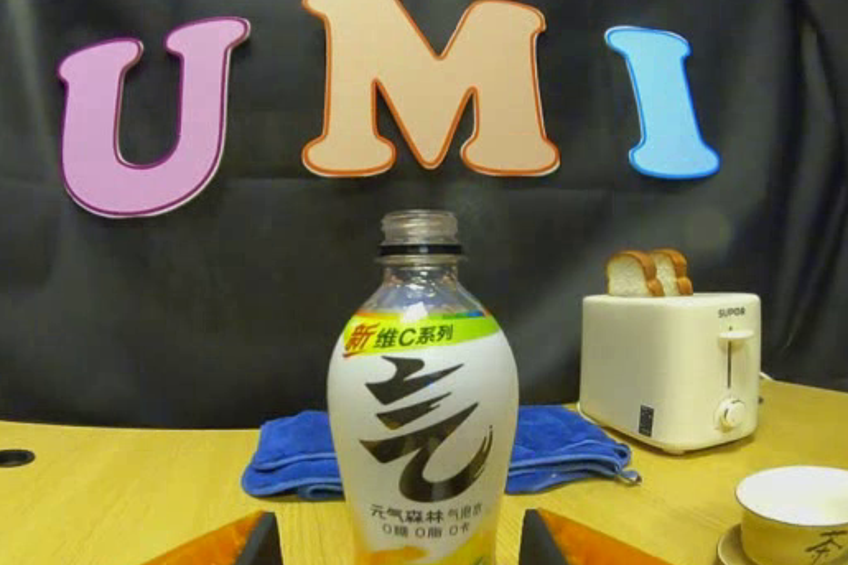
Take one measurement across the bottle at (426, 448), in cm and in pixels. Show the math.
Real span ≈ 5.3 cm
Edges: (333, 448), (512, 448)
Span in the image = 512 − 333 = 179 px
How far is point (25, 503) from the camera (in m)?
0.309
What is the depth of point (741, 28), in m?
0.821
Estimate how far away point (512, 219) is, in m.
0.747
